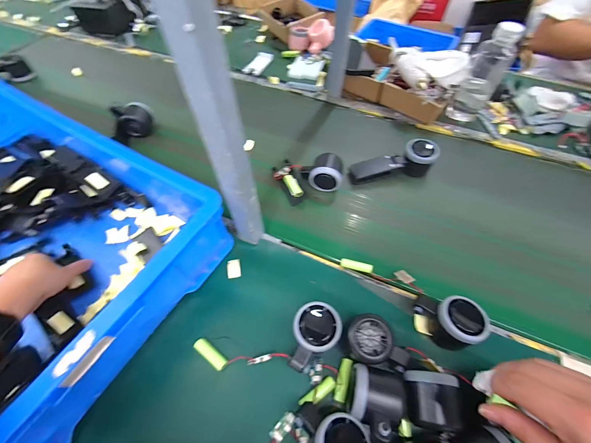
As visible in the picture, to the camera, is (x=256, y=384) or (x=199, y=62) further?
(x=256, y=384)

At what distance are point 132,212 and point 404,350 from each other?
0.48 metres

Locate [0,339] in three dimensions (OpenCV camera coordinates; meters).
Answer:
(-0.287, 0.115, 0.260)

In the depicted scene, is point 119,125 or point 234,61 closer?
point 119,125

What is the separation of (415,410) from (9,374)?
45.2cm

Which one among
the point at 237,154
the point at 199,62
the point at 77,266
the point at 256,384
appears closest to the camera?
the point at 199,62

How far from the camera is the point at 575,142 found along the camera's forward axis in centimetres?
58.4

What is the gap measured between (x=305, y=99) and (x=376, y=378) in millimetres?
628

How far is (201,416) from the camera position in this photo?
32.8 centimetres

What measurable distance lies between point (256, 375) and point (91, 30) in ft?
4.03

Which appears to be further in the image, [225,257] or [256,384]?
[225,257]

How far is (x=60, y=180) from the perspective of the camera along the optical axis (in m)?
0.48

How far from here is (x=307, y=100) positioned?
687 millimetres

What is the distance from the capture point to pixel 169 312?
0.39 metres

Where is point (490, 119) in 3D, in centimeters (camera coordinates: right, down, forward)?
(45.8, -23.8, 62.9)

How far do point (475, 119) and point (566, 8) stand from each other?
0.54 metres

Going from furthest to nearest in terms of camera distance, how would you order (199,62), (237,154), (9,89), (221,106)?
1. (9,89)
2. (237,154)
3. (221,106)
4. (199,62)

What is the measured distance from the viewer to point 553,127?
23.34 inches

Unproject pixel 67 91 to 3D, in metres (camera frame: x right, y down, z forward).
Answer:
(-0.664, -0.379, 0.781)

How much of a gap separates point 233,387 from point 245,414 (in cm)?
3.3

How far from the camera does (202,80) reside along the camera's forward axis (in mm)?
211

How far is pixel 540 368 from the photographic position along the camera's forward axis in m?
0.19

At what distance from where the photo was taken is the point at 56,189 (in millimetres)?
479
